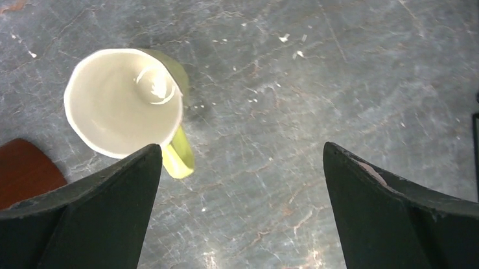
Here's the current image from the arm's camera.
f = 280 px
The brown wedge: still ahead of the fingertips after they advance 7 cm in the direction they face? Reply YES or NO. Answer: NO.
The yellow cup: still ahead of the fingertips after they advance 20 cm in the direction they face? Reply YES or NO. Answer: NO.
is the gripper right of the yellow cup
Reply YES or NO. Answer: YES.
